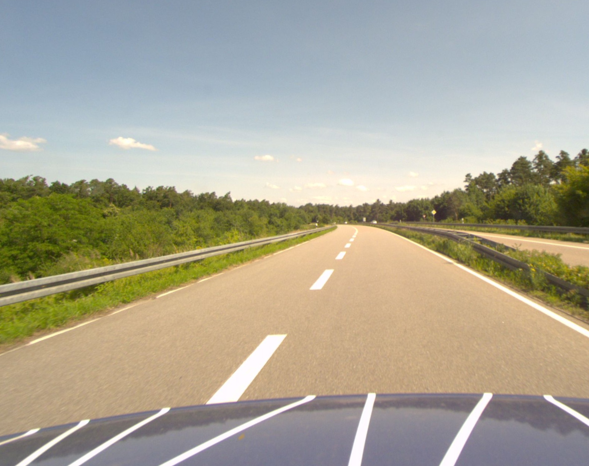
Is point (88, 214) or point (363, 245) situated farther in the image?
point (88, 214)

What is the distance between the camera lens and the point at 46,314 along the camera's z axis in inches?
276

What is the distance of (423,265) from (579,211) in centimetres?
1539

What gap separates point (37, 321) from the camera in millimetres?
6865

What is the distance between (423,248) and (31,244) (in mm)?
41939

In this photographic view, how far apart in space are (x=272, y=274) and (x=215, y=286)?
2137 millimetres

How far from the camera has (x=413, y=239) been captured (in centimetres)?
2218

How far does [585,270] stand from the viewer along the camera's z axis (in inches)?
317

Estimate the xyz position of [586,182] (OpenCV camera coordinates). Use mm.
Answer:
(18048, -3069, 17669)

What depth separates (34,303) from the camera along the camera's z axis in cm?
660

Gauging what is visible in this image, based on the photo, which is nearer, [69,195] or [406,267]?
[406,267]

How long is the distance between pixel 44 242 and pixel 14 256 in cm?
293

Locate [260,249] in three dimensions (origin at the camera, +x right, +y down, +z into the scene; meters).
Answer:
(-1.47, 0.85, 18.42)

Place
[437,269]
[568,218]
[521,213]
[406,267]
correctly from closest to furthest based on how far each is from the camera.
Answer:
[437,269] < [406,267] < [568,218] < [521,213]

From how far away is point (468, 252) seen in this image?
10044 mm

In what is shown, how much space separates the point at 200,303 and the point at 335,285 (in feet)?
10.3

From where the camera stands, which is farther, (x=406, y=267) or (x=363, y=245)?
(x=363, y=245)

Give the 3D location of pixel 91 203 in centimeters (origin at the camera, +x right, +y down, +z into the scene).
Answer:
(-2202, -342, 4546)

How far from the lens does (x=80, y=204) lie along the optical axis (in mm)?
45305

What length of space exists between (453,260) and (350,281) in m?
4.75

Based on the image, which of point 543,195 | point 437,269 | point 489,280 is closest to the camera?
point 489,280

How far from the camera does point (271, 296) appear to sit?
26.8ft

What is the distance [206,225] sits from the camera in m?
83.1
